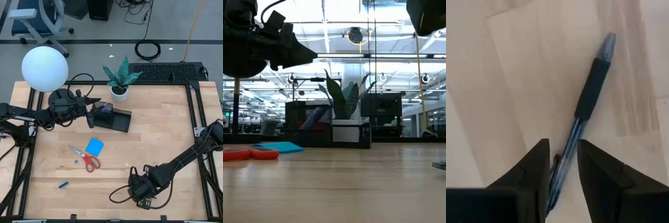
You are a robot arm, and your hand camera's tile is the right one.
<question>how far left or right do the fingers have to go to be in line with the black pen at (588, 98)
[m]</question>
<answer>Right by 0.020 m.</answer>
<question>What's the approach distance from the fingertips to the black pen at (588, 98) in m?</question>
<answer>0.035 m.</answer>
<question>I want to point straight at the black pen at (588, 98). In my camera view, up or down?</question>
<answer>Up.</answer>
